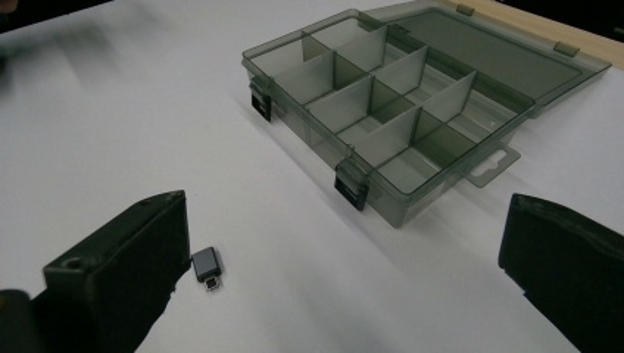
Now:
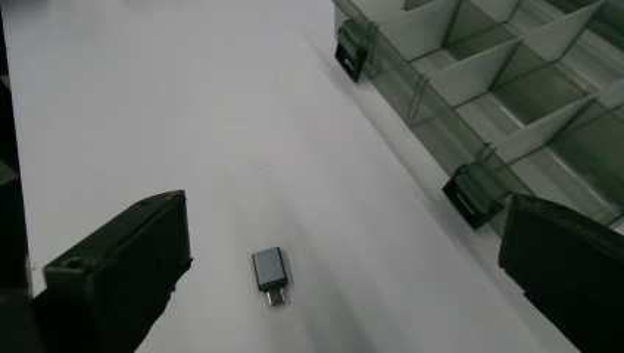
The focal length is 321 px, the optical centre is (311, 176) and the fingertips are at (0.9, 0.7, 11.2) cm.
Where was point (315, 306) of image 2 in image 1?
[243, 286]
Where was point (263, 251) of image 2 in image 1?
[200, 251]
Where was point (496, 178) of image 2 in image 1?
[357, 166]
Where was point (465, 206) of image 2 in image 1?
[351, 195]
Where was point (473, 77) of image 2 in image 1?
[349, 105]
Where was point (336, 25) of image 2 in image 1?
[250, 82]
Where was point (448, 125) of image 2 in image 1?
[326, 139]
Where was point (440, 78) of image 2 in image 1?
[319, 108]
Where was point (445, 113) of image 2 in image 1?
[322, 131]
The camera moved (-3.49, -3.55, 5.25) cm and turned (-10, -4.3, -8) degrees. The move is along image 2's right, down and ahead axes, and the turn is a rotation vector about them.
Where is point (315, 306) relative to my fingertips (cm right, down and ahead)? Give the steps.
Match in image 1: (243, 286)
Lens distortion: small
Corrected for the turn = (243, 286) rotated by (10, 4.3, 8) degrees = (260, 217)
Disparity in y = 217 - 306 = -89 px
Pixels from centre = 217 - 176 = 41 px
Depth = (focal length · move down - pixels from centre · move ahead) / disparity = (321 · (-3.55) - 41 · 5.25) / (-89) = (-1139.55 - 215.25) / (-89) = -1354.8 / (-89) = 15.2 cm
Right of the camera = (x - centre x) · depth / focal length = (315 - 311) · 15.2 / 321 = 0.2 cm
Down from the camera = (y - centre y) · depth / focal length = (306 - 176) · 15.2 / 321 = 6.2 cm
From the fingertips = (right, down, depth) - fingertips = (0.2, 6.2, 15.2) - (0.9, 0.7, 11.2) = (-0.7, 5.5, 4.0) cm
If I closed now, would that point be between the fingertips? no
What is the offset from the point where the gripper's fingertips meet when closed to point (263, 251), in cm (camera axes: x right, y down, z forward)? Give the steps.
Match in image 1: (200, 251)
Lens distortion: small
Corrected for the turn = (200, 251) rotated by (10, 4.3, 8) degrees = (223, 179)
Disparity in y = 179 - 251 = -72 px
Pixels from centre = 179 - 176 = 3 px
Depth = (focal length · move down - pixels from centre · move ahead) / disparity = (321 · (-3.55) - 3 · 5.25) / (-72) = (-1139.55 - 15.75) / (-72) = -1155.3 / (-72) = 16.0 cm
Right of the camera = (x - centre x) · depth / focal length = (263 - 311) · 16.0 / 321 = -2.4 cm
Down from the camera = (y - centre y) · depth / focal length = (251 - 176) · 16.0 / 321 = 3.7 cm
From the fingertips = (right, down, depth) - fingertips = (-2.4, 3.7, 16.0) - (0.9, 0.7, 11.2) = (-3.3, 3.0, 4.8) cm
If I closed now, would that point be between the fingertips? no
